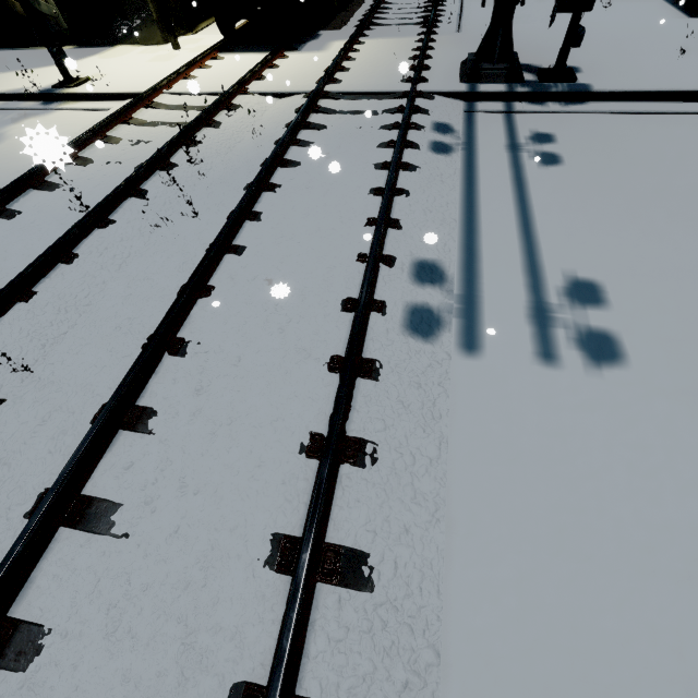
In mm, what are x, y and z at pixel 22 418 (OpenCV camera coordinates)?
(-3245, 688, 3467)

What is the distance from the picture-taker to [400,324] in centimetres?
383

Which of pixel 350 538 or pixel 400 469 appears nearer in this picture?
pixel 350 538

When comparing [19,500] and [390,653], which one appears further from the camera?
[19,500]

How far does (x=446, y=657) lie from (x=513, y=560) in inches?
31.3

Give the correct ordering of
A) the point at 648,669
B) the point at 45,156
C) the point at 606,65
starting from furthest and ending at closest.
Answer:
1. the point at 606,65
2. the point at 648,669
3. the point at 45,156

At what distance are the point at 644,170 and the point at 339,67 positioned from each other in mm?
7234

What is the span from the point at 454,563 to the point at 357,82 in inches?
380

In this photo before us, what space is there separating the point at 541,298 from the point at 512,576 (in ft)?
9.67

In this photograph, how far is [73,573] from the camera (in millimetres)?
2566

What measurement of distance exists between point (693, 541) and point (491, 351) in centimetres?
207

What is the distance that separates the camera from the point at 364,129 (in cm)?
679

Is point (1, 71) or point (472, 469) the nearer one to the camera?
point (472, 469)

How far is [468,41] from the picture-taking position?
952 centimetres

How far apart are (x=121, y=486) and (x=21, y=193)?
20.6ft

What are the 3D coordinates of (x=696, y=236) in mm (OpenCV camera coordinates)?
(4584, -1490, 4605)

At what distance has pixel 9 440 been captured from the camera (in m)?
3.32

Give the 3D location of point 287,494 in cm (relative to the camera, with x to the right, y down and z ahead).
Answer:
(-49, 117, 279)

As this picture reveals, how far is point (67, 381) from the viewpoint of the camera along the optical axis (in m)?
3.64

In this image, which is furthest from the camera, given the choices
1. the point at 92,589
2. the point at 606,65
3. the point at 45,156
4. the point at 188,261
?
the point at 606,65

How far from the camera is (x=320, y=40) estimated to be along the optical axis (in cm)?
1057

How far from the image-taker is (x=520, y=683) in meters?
2.20

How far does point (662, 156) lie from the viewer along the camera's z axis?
19.2ft
